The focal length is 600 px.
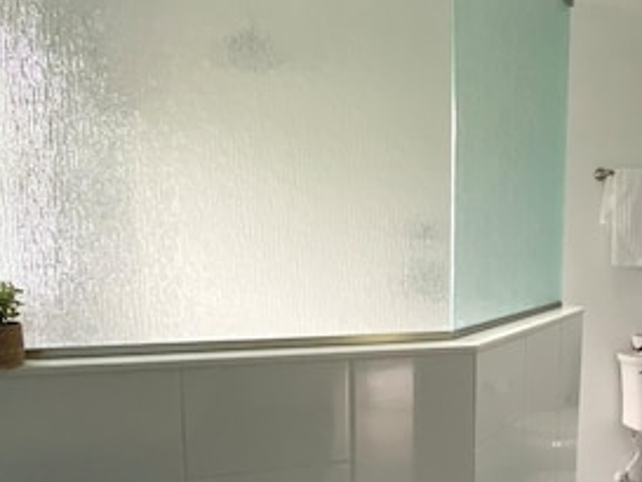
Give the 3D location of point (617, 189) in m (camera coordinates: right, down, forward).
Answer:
(1.25, -0.22, 2.35)

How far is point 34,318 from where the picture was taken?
3.62 feet

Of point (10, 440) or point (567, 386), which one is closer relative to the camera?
point (10, 440)

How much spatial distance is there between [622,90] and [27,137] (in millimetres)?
2214

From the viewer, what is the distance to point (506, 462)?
1210 mm

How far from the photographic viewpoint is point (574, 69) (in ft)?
7.92

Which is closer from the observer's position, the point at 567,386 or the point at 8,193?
the point at 8,193

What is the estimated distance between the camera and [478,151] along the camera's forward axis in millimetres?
1282

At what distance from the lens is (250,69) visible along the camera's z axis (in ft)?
3.82

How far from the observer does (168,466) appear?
3.35 feet

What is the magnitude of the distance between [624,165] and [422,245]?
171 cm

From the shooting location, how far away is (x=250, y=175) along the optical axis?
1.15 metres

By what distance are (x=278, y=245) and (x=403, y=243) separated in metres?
0.23

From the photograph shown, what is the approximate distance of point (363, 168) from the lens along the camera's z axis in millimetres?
1169

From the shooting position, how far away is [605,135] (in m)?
2.42

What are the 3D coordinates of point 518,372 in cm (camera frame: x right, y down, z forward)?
(45, 29, 125)

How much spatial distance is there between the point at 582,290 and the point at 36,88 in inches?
81.3

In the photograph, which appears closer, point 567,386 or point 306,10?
point 306,10

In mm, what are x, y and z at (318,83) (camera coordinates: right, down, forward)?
(16, -280, 1179)

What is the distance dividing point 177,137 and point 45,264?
11.6 inches

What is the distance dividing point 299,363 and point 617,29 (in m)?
2.17
